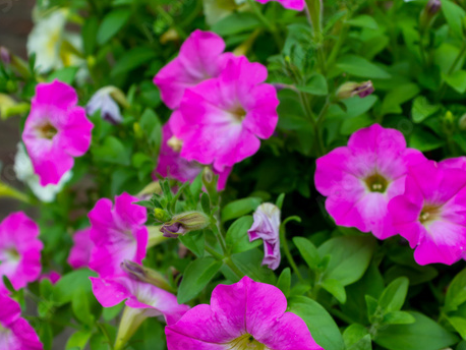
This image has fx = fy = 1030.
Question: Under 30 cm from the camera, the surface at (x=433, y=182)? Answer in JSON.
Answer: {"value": false}

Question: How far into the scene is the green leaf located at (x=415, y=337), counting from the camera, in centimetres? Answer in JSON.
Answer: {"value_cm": 49.0}

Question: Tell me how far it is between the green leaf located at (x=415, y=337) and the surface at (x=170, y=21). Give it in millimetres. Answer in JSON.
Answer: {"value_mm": 237}

